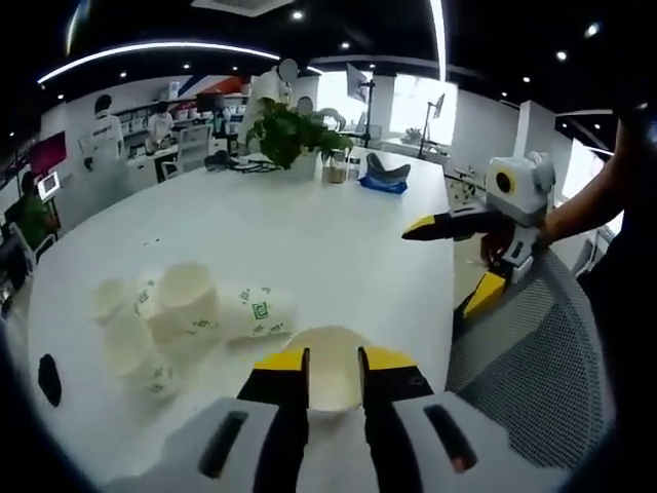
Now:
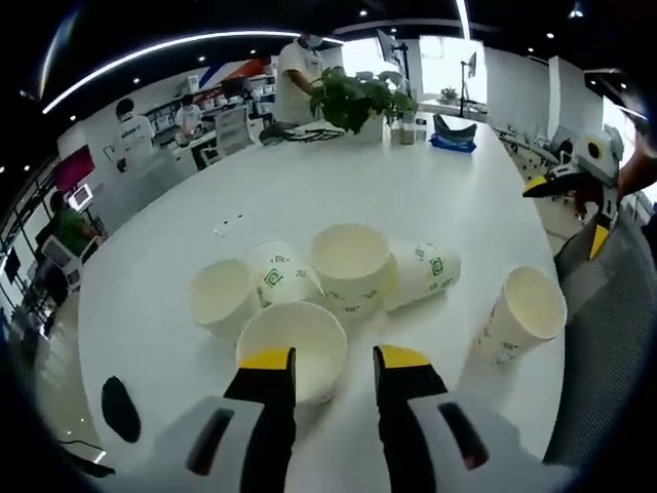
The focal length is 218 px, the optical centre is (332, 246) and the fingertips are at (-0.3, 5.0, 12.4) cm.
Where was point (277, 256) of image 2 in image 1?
[150, 280]
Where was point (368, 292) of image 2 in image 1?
[197, 321]
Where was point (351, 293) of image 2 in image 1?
[185, 319]
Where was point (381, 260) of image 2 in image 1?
[198, 297]
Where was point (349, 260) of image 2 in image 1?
[181, 292]
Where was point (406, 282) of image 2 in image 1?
[230, 320]
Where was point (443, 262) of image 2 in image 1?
[269, 308]
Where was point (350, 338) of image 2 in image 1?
[192, 357]
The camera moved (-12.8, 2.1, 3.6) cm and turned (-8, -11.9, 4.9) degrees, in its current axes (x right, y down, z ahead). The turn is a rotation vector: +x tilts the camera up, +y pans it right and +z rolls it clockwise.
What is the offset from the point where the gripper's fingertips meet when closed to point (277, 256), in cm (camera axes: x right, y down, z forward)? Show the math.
Match in image 1: (150, 280)
Lens distortion: too large to triangulate
Depth by eye ≈ 22.1 cm
Right of the camera ≈ -5.7 cm
Down from the camera ≈ 1.1 cm
From the fingertips = (right, down, depth) - fingertips = (-5.7, 1.1, 22.1) - (-0.3, 5.0, 12.4) = (-5.4, -3.9, 9.7) cm
Between the fingers? no
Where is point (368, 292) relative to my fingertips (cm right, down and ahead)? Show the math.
Match in image 1: (197, 321)
Lens distortion: too large to triangulate
Depth by eye ≈ 18.3 cm
Right of the camera = (x - centre x) × depth / focal length = (368 - 332) × 18.3 / 218 = 3.0 cm
Down from the camera = (y - centre y) × depth / focal length = (292 - 246) × 18.3 / 218 = 3.9 cm
From the fingertips = (right, down, depth) - fingertips = (3.0, 3.9, 18.3) - (-0.3, 5.0, 12.4) = (3.3, -1.1, 5.9) cm
Between the fingers? no
